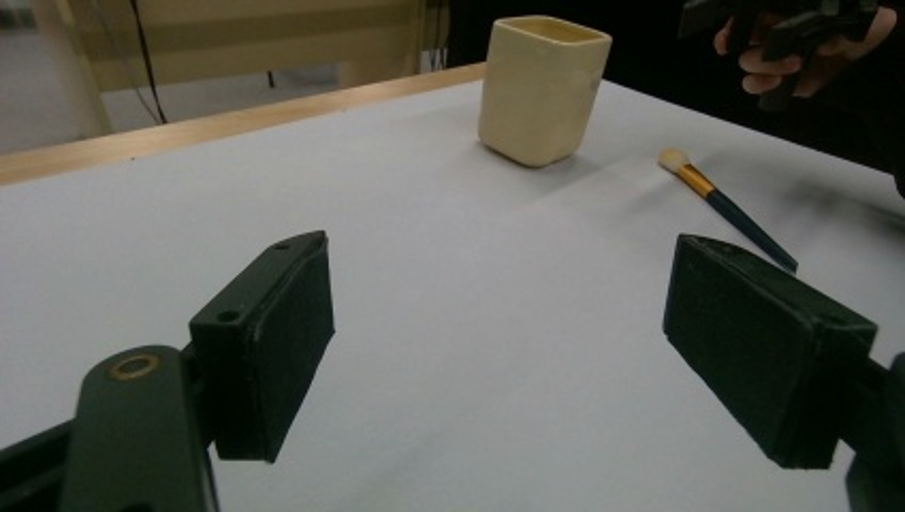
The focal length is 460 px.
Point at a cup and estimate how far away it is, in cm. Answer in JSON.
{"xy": [547, 54], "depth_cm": 36.1}
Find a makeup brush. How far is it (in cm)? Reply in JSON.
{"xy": [673, 161], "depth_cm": 44.5}
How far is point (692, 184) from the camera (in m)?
0.422
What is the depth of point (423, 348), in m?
0.244
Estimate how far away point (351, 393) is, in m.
0.217
